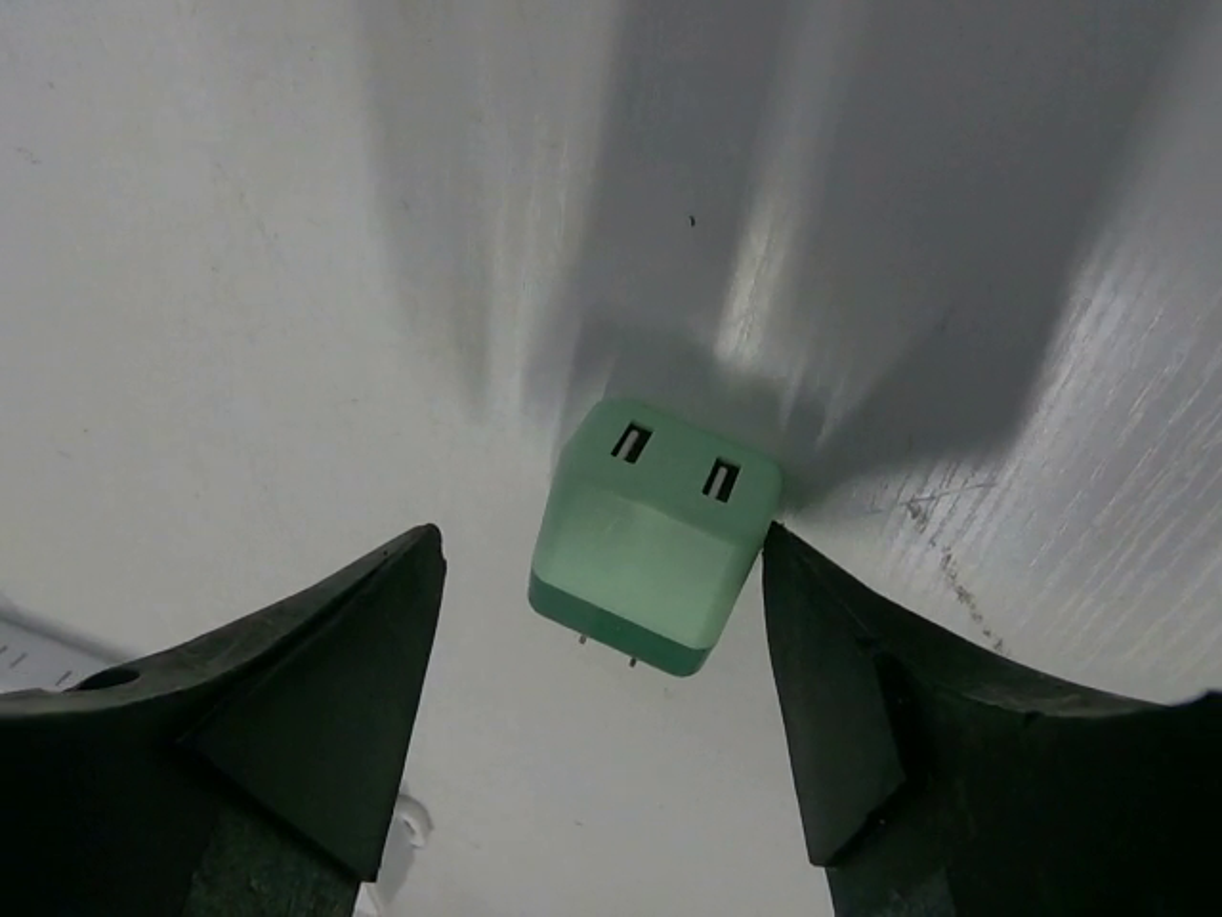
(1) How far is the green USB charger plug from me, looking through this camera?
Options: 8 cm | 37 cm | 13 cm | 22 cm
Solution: 13 cm
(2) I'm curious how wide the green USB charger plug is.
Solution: 4 cm.
